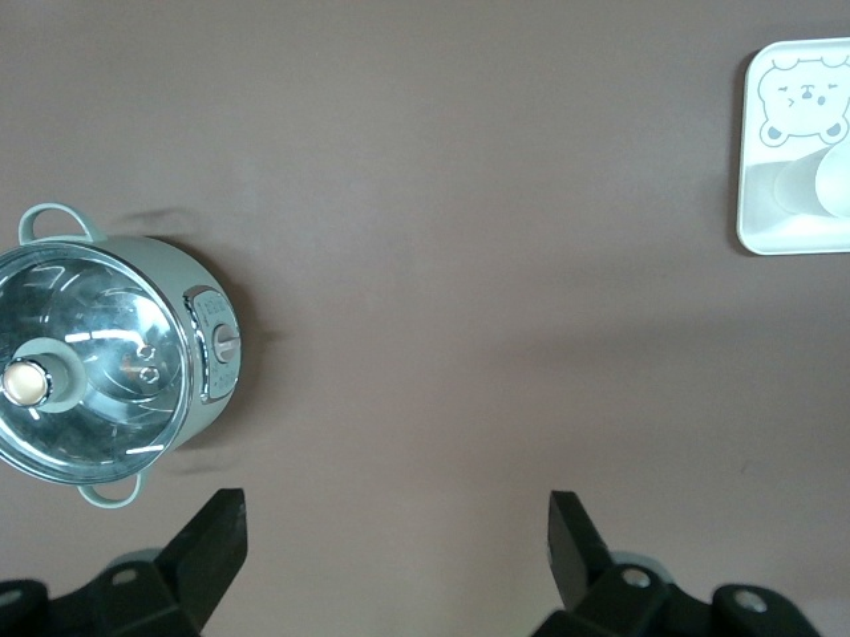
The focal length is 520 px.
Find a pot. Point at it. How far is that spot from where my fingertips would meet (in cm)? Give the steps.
Where the fingertips would meet: at (396, 518), depth: about 16.4 cm
Pot: at (122, 345), depth: about 53.1 cm
Ahead = object depth - fingertip depth = 53.1 - 16.4 = 36.7 cm
Right of the fingertips: about -30.8 cm
Down from the fingertips: about -4.0 cm
Total distance = sqrt(ahead^2 + right^2 + down^2) = sqrt(36.7^2 + (-30.8)^2 + (-4.0)^2) = 48.1 cm
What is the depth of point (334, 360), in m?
0.62
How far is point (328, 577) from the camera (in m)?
0.67
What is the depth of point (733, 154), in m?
0.56
